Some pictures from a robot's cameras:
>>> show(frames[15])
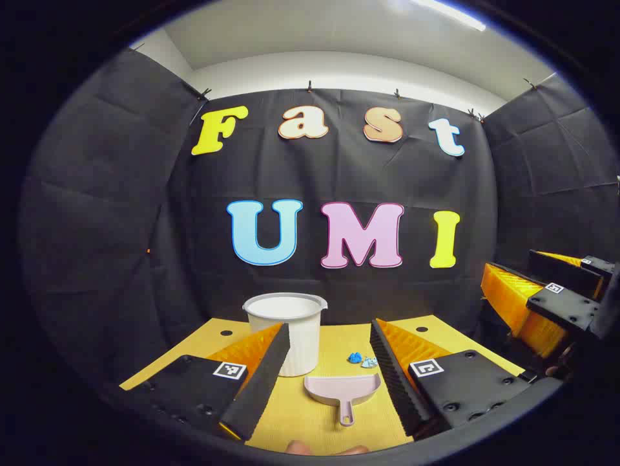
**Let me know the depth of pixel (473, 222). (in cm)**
58.8 centimeters.

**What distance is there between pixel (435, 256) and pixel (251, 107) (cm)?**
90.7 centimeters.

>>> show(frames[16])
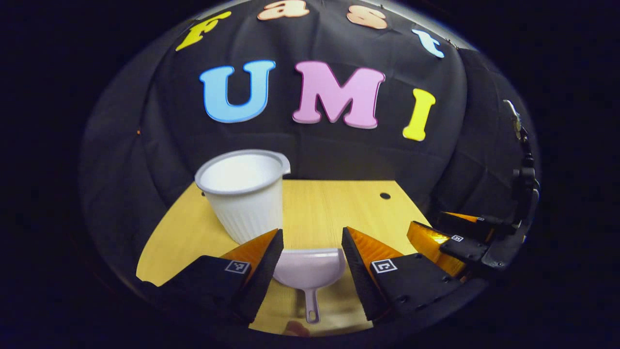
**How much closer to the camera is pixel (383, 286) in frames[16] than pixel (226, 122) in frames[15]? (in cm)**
57.9 centimeters.

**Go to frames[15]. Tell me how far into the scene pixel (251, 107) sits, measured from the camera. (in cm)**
62.7 centimeters.

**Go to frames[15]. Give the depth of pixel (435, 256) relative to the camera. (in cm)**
59.9 centimeters.

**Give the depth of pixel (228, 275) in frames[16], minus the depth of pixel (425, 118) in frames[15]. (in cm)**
-53.4 centimeters.

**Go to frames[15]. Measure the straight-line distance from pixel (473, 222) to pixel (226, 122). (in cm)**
101.8 centimeters.

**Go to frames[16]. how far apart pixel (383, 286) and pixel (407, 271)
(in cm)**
1.9 centimeters.

